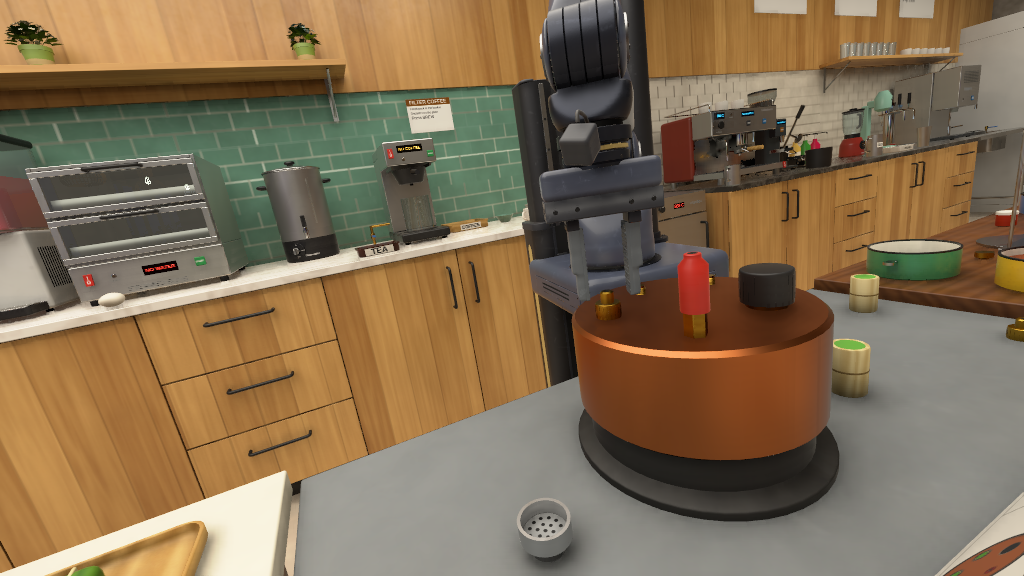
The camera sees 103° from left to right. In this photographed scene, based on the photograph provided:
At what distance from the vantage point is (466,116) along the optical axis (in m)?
2.294

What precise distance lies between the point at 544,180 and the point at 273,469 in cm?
166.8

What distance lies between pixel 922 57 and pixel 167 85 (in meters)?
5.690

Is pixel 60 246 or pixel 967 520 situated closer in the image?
pixel 967 520

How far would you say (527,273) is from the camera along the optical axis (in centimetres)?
184.6

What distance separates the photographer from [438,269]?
167.2 cm

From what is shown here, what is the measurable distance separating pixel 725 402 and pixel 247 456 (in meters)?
1.702

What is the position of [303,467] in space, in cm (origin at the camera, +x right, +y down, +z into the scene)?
(-80.3, 69.2, 157.1)

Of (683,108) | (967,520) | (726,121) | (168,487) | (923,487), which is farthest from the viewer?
(683,108)

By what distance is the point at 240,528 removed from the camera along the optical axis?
0.394 m

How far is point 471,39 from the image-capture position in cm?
222.4

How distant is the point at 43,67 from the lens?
1436mm

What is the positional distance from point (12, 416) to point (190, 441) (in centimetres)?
44.5

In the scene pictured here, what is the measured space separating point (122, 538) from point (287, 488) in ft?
0.481

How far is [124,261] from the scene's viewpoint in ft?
4.599

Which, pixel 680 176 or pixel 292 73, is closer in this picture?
pixel 292 73

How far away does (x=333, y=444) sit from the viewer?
160.5 centimetres

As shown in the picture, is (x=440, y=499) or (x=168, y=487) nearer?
(x=440, y=499)

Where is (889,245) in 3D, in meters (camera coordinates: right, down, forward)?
(0.786, -0.088, 0.849)

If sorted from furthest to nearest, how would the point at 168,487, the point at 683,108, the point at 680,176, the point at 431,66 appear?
the point at 683,108, the point at 680,176, the point at 431,66, the point at 168,487

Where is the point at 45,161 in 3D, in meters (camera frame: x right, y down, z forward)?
(-1.862, -0.505, 1.627)

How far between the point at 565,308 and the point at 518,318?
3.701 ft

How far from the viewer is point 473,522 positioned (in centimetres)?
38.4
